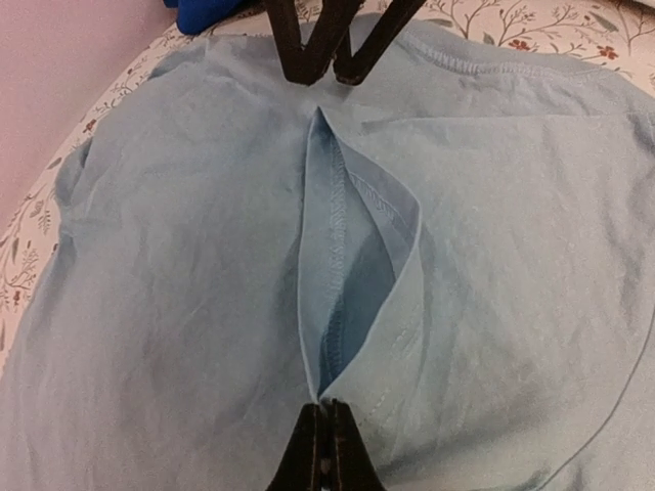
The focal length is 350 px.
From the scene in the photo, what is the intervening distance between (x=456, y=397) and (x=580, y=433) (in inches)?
2.34

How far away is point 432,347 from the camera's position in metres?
0.133

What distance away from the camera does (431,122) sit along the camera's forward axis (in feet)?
0.593

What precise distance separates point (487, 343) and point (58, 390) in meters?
0.257

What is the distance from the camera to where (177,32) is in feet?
1.079

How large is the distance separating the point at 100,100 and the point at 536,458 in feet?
1.533

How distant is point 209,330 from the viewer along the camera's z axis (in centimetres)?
16.4

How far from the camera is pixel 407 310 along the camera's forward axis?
137 millimetres

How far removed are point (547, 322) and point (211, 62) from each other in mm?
280

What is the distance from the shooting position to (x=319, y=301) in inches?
5.81

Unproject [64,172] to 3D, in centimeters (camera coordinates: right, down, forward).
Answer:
(-20.8, -5.5, 22.3)

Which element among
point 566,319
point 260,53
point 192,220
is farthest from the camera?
point 260,53

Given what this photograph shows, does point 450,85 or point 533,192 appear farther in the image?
point 450,85

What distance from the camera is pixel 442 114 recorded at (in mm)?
182

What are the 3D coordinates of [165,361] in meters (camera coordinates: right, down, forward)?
(-0.084, 0.063, 0.163)

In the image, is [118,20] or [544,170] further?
[118,20]

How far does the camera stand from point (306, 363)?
0.132 meters

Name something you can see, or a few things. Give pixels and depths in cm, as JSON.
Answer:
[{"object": "pale blue T-shirt", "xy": [184, 255], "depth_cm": 18.7}]
